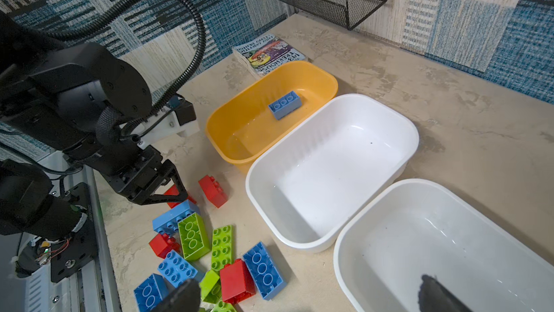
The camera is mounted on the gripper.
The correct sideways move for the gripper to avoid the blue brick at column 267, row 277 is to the right.
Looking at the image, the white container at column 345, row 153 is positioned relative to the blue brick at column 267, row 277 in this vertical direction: up.
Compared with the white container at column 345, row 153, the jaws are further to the left in the image.
